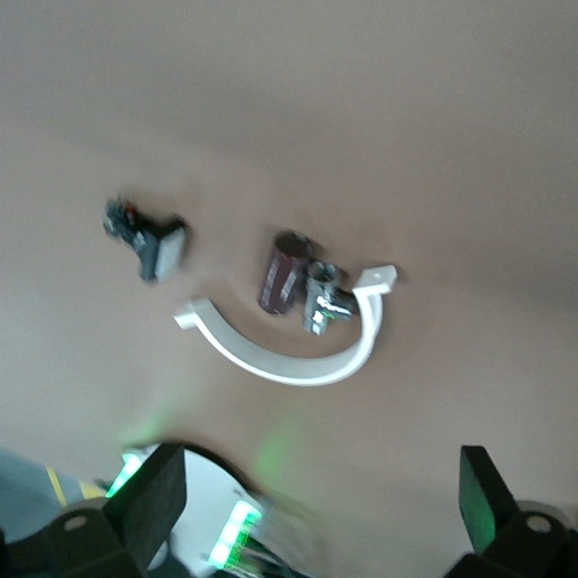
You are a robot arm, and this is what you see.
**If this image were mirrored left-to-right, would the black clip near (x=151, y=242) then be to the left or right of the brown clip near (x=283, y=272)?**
right

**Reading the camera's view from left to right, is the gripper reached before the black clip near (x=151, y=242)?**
no

